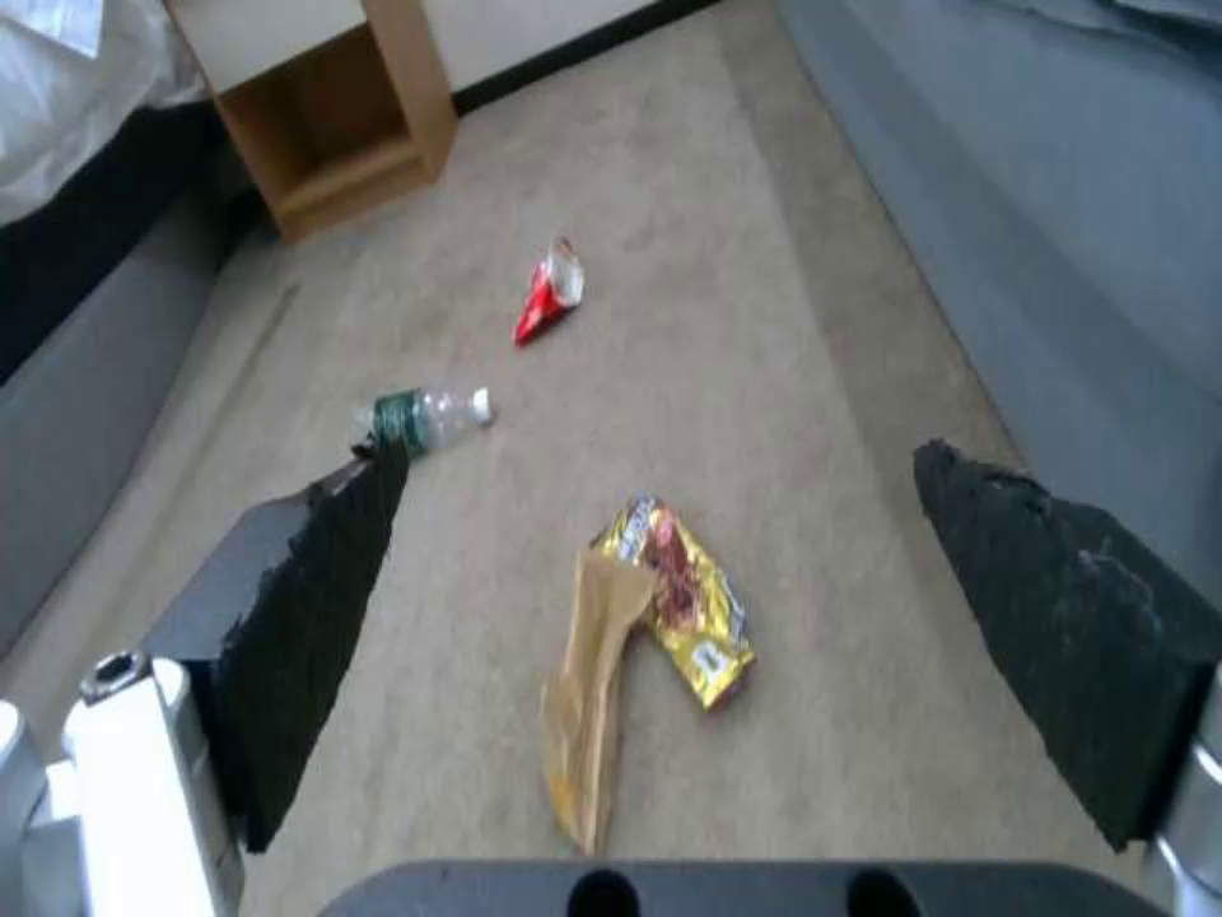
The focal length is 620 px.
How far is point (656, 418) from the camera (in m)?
0.71
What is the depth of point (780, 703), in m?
0.47
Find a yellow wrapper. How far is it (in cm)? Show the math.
Location: (693, 604)
Endpoints: (624, 509), (740, 679)
Apparent size = sqrt((740 - 624)^2 + (679 - 509)^2) = 206 px
Actual size: about 18.5 cm
Depth = focal length * actual size / apparent size = 620 * 18.5 / 206 = 55.7 cm
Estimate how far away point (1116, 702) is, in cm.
7.5
